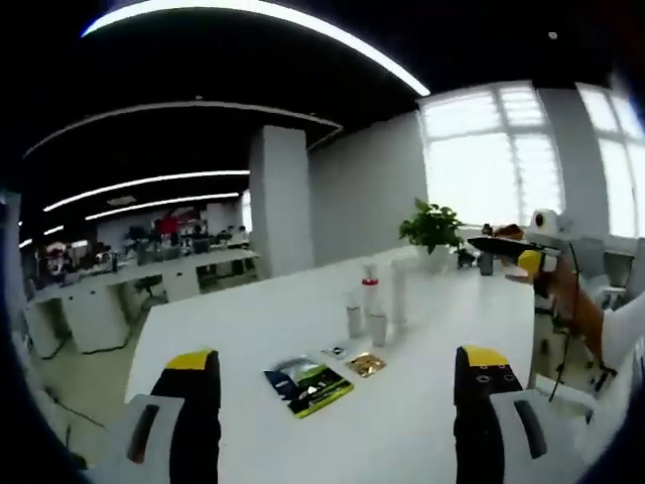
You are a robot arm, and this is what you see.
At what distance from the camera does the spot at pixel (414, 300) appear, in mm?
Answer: roughly 735 mm
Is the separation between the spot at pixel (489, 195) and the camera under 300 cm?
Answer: yep
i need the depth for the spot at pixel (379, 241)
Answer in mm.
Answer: roughly 3176 mm
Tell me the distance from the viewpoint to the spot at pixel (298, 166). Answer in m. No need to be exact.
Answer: roughly 3.17 m
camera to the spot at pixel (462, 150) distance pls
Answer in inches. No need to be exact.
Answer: roughly 80 in
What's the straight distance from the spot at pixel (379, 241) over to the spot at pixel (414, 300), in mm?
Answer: roughly 2500 mm
